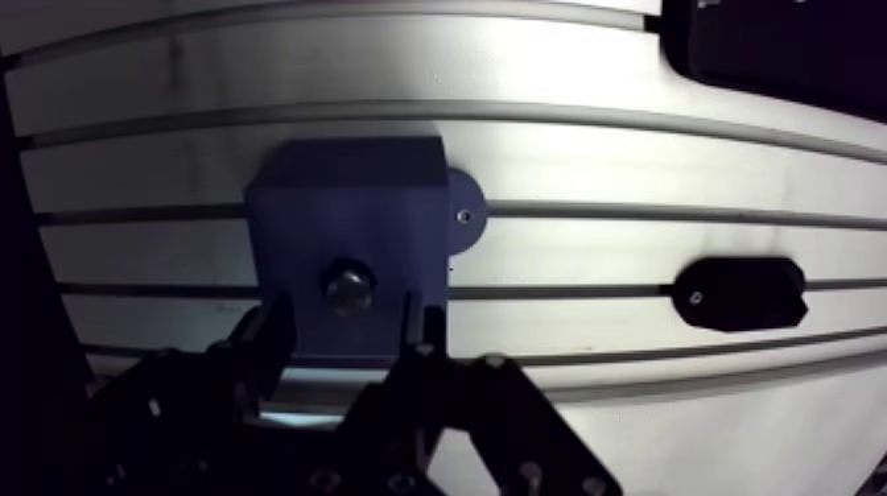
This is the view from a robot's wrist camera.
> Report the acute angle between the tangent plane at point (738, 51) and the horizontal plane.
2°.
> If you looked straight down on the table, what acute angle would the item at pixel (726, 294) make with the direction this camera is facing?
83°.
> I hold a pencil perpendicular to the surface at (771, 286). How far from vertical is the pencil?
68°.
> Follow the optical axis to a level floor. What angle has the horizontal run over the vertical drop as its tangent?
27°.
